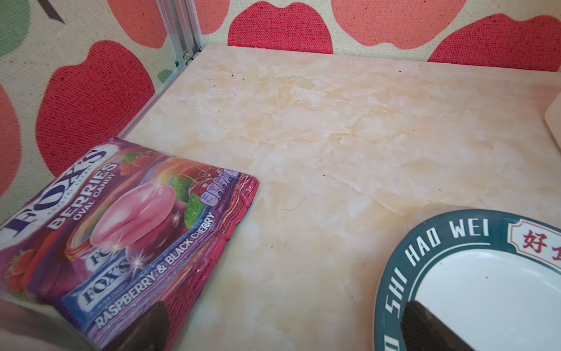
Pixel 389,45 is how far from the camera?
=> 37.8 cm
Please give distance of pixel 437,168 from the purple candy packet at 114,217.
=> 25.6 cm
What's the depth to the purple candy packet at 114,217?
=> 15.2 cm
Straight-line distance, pixel 389,45 to pixel 138,83?
=> 38.2 cm
